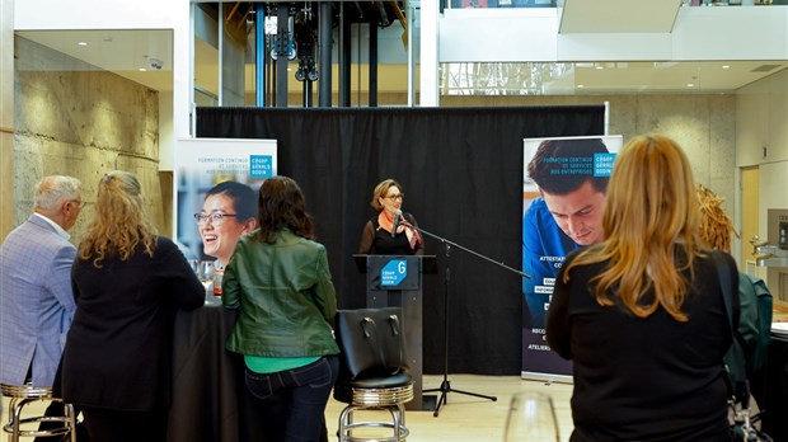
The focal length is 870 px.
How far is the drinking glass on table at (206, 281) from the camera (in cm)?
417.6
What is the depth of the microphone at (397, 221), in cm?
585.4
